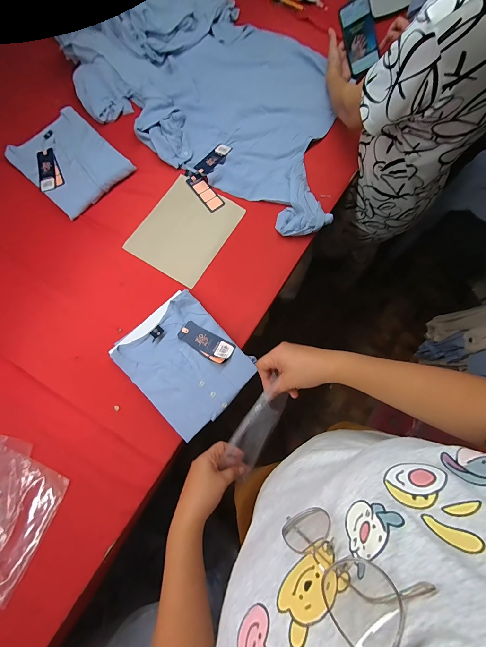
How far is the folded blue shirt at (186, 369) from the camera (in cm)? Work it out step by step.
Opposite edges: (147, 318), (226, 407)
Physical span ~ 25.7 cm
Span in pixels = sqrt((226 - 147)**2 + (407 - 318)**2) = 119 px
Focal length ~ 270 px
Distance from the camera = focal length * physical span / span in pixels = 270 * 25.7 / 119 = 58.3 cm
